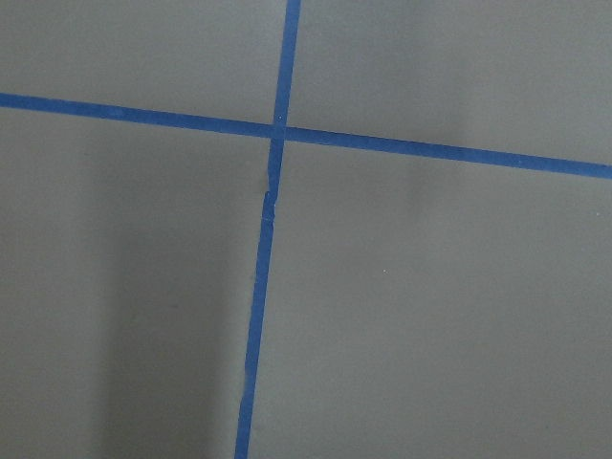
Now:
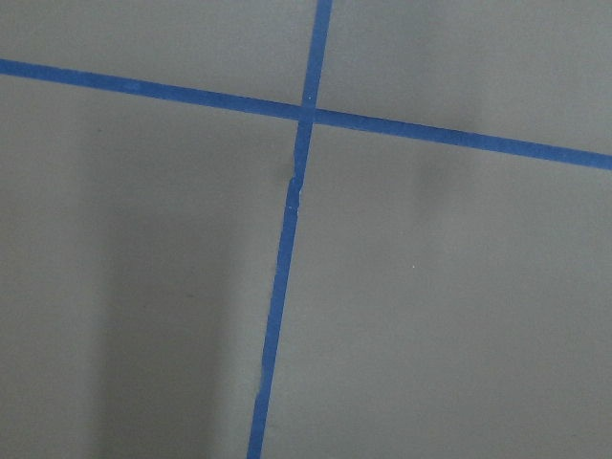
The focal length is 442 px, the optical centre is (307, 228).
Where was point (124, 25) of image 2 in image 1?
[107, 57]
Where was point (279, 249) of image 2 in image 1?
[257, 258]
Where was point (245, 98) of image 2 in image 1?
[220, 120]
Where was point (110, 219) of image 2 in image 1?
[98, 236]
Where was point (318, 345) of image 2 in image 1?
[298, 349]
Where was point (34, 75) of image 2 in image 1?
[25, 105]
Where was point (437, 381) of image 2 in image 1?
[412, 379]
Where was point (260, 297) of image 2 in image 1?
[241, 305]
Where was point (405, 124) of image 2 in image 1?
[370, 138]
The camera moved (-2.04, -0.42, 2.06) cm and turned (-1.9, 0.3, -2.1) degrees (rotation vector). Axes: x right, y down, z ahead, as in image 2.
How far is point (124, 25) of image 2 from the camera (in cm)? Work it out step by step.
In image 1: (107, 57)
Lens distortion: small
With the camera's turn undone = (107, 57) rotated by (1.9, -0.3, 2.1) degrees = (108, 32)
Parallax in x = 108 - 124 = -16 px
Pixels from centre = 108 - 307 = -199 px
Depth = (focal length × move right - pixels from centre × move ahead) / parallax = (442 × (-2.04) - (-199) × 2.06) / (-16) = (-901.68 - (-409.94)) / (-16) = -491.74 / (-16) = 30.7 cm
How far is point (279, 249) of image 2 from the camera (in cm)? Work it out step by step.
In image 1: (257, 258)
Lens distortion: small
With the camera's turn undone = (257, 258) rotated by (1.9, -0.3, 2.1) degrees = (254, 241)
Parallax in x = 254 - 279 = -25 px
Pixels from centre = 254 - 307 = -53 px
Depth = (focal length × move right - pixels from centre × move ahead) / parallax = (442 × (-2.04) - (-53) × 2.06) / (-25) = (-901.68 - (-109.18)) / (-25) = -792.5 / (-25) = 31.7 cm
